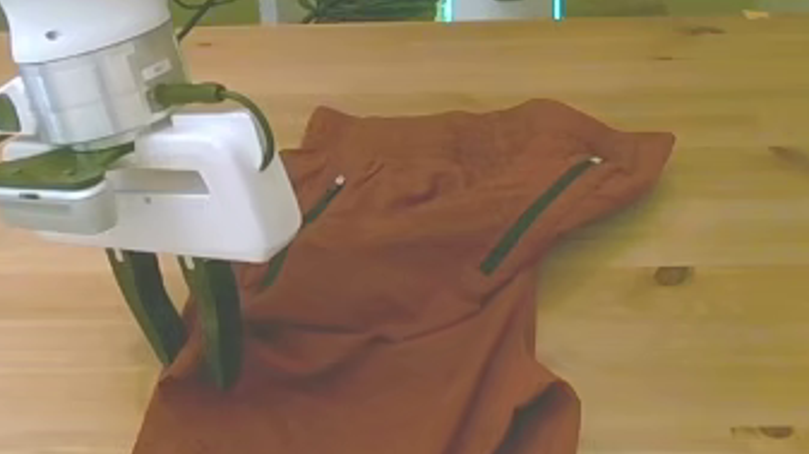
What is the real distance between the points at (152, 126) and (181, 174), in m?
0.03
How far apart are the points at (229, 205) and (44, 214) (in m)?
0.16
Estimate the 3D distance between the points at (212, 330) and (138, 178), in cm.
9.9
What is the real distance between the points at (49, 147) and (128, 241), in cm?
7.0
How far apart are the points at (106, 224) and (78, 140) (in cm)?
7.5
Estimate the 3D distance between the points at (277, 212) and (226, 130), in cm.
5.1
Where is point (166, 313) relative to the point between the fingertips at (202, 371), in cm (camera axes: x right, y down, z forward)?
-2.3, -3.5, 0.4
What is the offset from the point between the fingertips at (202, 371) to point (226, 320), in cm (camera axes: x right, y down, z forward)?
1.9, -3.8, -3.1
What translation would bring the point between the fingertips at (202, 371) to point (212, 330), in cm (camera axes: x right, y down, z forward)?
1.2, -3.5, -4.0
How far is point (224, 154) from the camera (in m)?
0.48
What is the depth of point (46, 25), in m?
0.48
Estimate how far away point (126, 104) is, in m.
0.49
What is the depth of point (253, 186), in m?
0.48
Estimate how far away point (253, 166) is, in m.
0.48
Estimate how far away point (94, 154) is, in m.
0.51
